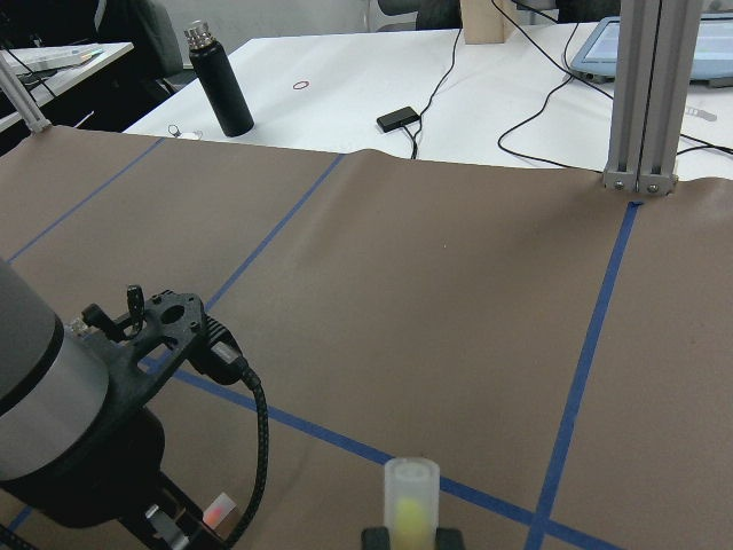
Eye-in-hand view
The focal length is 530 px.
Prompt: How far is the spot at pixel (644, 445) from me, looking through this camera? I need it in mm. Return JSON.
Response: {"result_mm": 383}

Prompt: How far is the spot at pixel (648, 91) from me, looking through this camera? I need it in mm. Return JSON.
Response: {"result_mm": 493}

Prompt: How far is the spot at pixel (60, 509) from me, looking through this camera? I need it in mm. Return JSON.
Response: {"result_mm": 268}

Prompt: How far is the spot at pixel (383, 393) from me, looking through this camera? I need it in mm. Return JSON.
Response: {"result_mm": 469}

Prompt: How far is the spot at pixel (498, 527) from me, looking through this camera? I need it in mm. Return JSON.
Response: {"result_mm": 367}

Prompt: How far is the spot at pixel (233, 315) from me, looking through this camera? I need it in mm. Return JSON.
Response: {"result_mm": 589}

